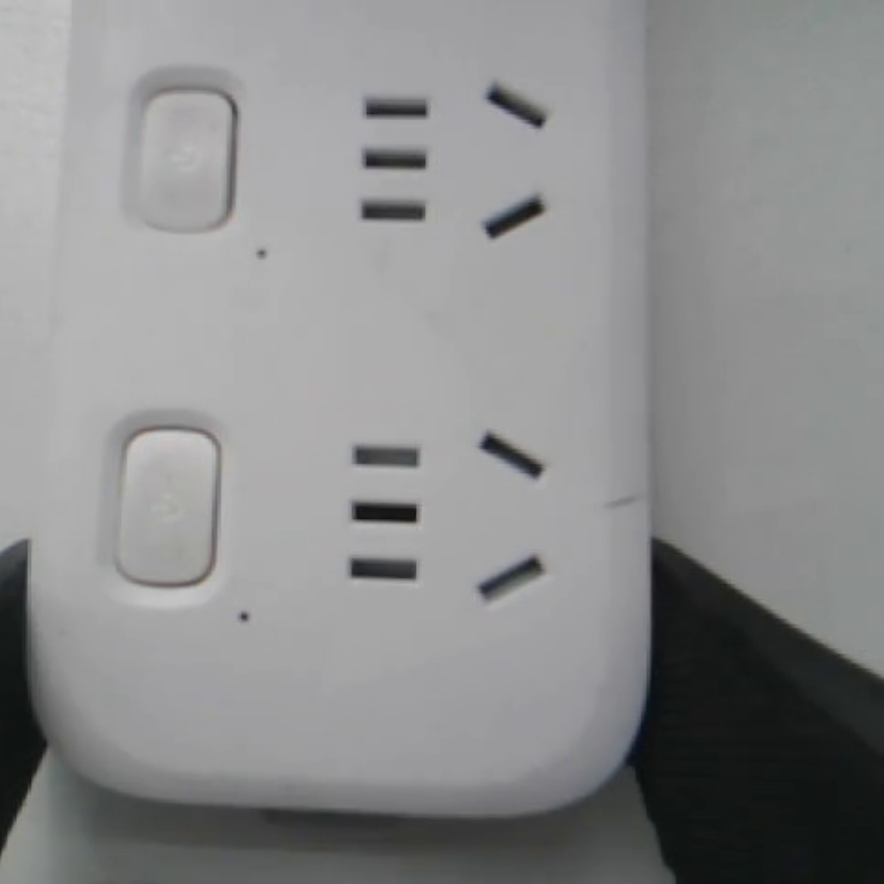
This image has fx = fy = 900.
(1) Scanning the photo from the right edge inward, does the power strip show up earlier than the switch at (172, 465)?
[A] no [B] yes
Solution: [B]
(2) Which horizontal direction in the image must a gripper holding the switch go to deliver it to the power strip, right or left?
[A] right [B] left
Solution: [A]
